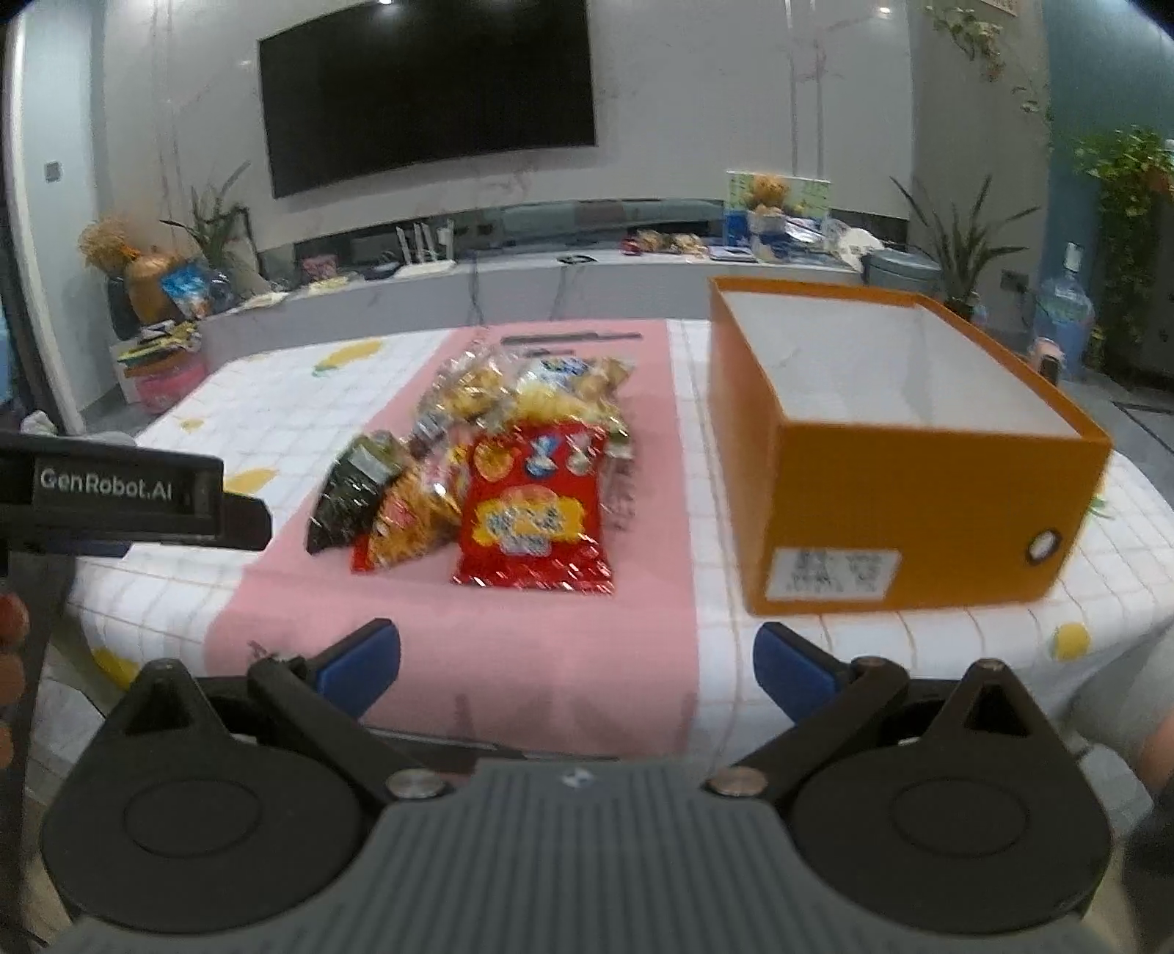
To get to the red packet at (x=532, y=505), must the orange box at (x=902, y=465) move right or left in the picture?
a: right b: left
b: left

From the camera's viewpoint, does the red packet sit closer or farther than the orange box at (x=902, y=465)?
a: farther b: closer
a: farther

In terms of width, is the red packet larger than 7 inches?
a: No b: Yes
a: No

